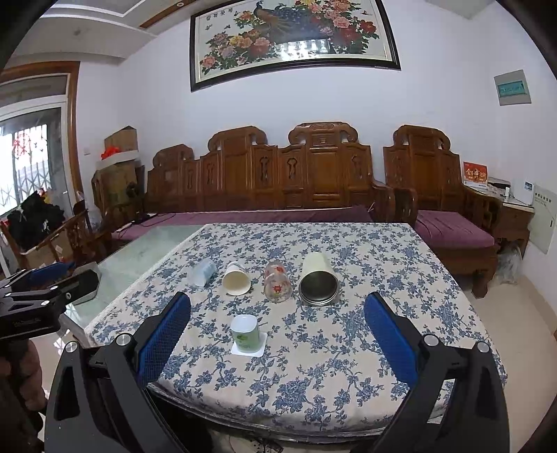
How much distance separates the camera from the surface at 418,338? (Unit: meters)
About 0.067 m from the camera.
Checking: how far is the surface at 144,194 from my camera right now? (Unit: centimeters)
I'd estimate 194.8 cm.
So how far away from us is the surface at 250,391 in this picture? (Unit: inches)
Estimated at 10.9 in.
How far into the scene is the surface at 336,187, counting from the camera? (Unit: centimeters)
Estimated at 151.0 cm.
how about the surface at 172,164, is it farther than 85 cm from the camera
Yes
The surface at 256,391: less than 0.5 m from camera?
Yes
